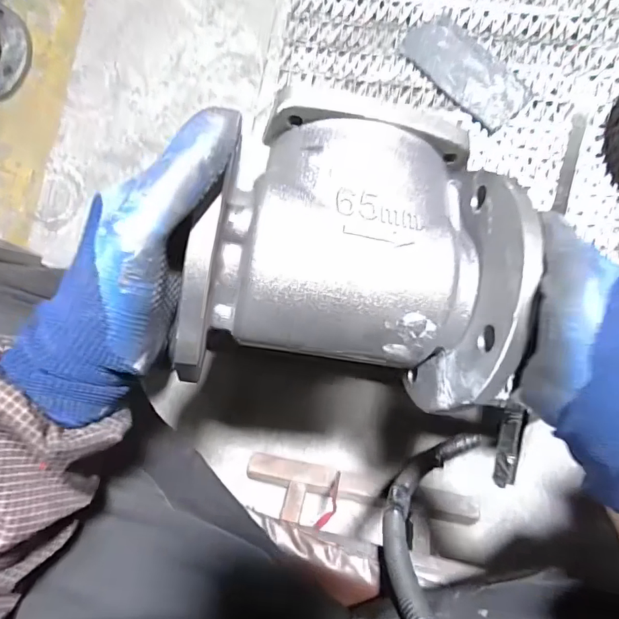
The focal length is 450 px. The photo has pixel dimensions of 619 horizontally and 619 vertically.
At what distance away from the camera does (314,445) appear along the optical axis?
0.649 meters

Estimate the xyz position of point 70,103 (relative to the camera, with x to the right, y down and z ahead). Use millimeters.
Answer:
(-383, -330, 723)

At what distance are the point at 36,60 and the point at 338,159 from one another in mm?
714

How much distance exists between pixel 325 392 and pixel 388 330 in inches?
15.02

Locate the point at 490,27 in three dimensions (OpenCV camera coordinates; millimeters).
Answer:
(185, -289, 462)

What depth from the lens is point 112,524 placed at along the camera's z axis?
287 millimetres

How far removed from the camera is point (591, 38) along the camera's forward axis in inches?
17.57

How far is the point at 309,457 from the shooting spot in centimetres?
64.8

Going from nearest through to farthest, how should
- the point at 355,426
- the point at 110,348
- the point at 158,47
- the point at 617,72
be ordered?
the point at 110,348 < the point at 617,72 < the point at 355,426 < the point at 158,47

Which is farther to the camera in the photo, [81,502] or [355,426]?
[355,426]

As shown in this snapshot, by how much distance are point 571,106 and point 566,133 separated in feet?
0.102

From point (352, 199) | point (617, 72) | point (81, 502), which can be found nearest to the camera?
point (81, 502)

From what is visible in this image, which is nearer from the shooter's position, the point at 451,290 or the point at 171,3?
the point at 451,290

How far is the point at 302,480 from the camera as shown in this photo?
62.1 cm

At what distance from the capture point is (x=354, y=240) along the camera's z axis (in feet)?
0.879

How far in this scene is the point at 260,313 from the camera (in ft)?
0.905

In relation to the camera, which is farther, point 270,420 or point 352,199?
point 270,420

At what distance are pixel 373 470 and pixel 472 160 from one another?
1.387ft

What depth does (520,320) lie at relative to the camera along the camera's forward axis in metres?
0.254

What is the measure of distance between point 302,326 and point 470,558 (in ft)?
1.647

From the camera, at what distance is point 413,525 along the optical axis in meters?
0.581

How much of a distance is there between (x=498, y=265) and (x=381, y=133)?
0.115 meters

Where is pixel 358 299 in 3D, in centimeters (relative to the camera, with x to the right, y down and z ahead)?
(3.0, -0.6, 27.1)
